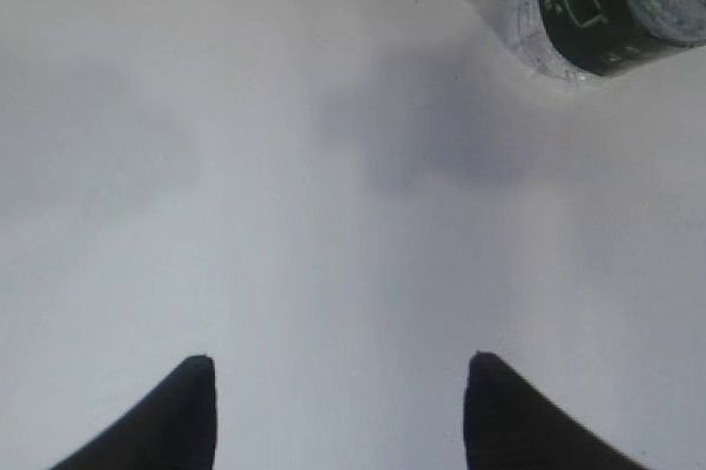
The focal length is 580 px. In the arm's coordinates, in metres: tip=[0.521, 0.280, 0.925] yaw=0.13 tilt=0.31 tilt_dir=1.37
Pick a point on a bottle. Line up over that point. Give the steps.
Bottle: at (603, 28)
Spot straight below the gripper: (303, 286)
Offset right in the image ≈ 0.104 m
Offset up in the image ≈ 0.102 m
Image right, in the arm's axes = (cos(yaw), sin(yaw)) = (cos(0.13), sin(0.13)) = (0.992, 0.130)
Image up, in the arm's axes = (-sin(yaw), cos(yaw)) = (-0.130, 0.992)
Move = offset right * image right + offset up * image up = 0.104 * (0.992, 0.130) + 0.102 * (-0.130, 0.992) = (0.090, 0.115) m
Goal = tip + move = (0.521, 0.280) + (0.090, 0.115) = (0.611, 0.395) m
Length of the move = sqrt(0.090^2 + 0.115^2) = 0.146 m
Lined up before the move (within 0.02 m)? 0.146 >= 0.02, so no
